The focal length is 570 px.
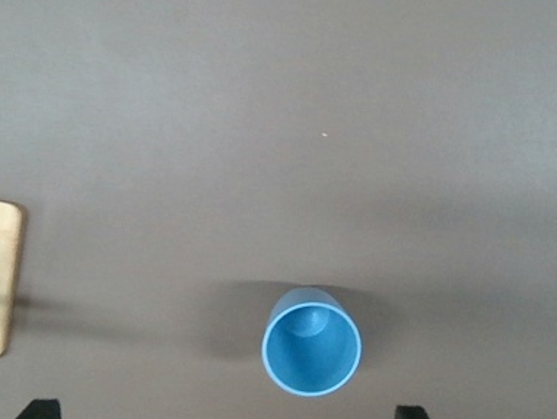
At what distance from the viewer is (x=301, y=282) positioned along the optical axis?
1.825ft

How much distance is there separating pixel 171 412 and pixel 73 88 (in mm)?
334

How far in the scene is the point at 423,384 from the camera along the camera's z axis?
0.569m

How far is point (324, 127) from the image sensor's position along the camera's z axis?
21.28 inches

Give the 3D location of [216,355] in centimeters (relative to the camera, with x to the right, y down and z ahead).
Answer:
(-6.2, 14.6, 56.1)

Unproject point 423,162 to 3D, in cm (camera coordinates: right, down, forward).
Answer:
(13.8, -4.4, 54.6)

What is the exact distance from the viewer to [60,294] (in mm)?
551

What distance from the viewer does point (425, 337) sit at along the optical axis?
564mm

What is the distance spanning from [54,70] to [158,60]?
3.89 inches

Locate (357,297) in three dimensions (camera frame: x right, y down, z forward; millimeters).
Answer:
(78, 86, 558)

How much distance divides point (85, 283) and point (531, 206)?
0.443 m

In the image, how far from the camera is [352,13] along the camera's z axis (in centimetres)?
53.0

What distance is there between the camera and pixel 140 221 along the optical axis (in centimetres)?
54.6

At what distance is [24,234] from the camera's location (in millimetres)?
544

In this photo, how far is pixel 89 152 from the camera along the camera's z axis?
0.538 metres

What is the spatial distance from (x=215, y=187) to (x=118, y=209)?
96 mm

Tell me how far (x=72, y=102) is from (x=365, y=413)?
42.1 cm

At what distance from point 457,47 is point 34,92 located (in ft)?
1.316
